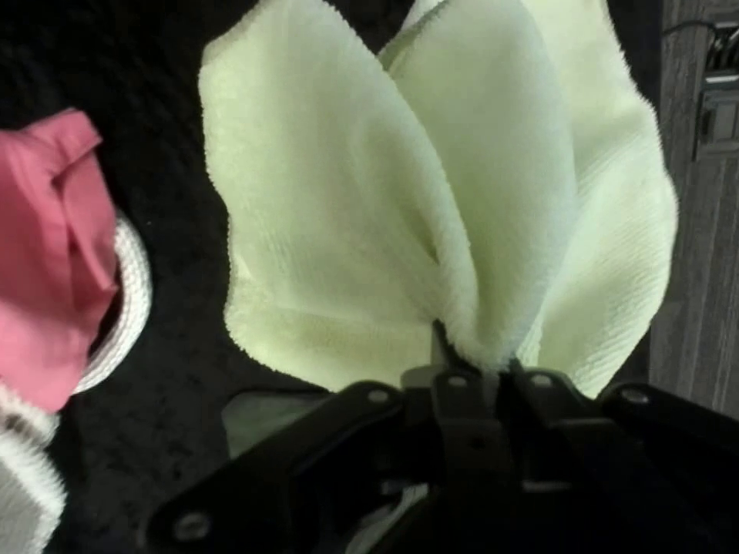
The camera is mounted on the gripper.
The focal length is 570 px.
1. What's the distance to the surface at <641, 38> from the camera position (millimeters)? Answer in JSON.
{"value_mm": 286}
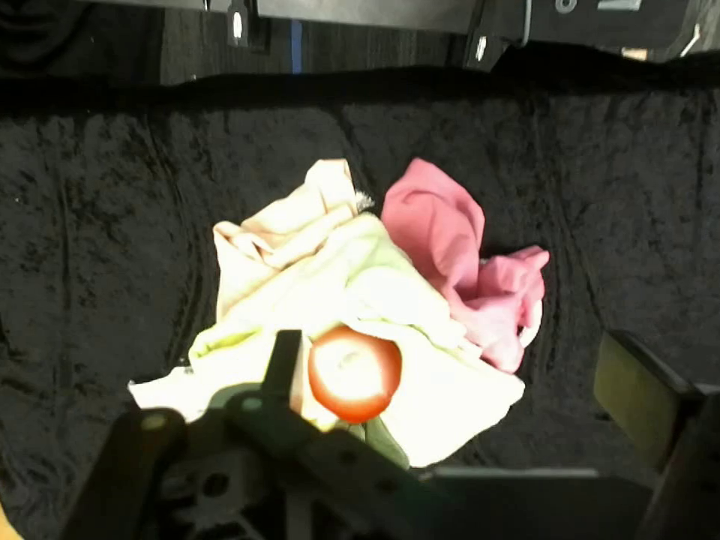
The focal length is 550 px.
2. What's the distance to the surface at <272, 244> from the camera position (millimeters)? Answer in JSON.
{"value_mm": 516}
